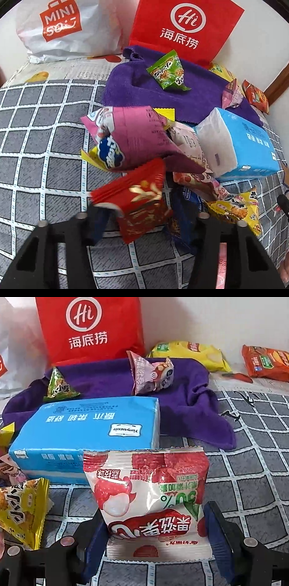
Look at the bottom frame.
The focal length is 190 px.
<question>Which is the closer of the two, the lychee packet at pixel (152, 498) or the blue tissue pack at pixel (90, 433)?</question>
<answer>the lychee packet</answer>
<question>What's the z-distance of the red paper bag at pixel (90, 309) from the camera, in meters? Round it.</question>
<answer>0.32 m</answer>
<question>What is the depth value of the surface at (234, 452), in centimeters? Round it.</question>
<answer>21 cm</answer>
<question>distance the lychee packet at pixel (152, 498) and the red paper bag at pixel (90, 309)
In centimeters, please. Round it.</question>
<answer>40 cm</answer>
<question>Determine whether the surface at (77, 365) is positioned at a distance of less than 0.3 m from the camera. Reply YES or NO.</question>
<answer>NO</answer>
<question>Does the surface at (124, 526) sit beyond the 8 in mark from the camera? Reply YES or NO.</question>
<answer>NO</answer>
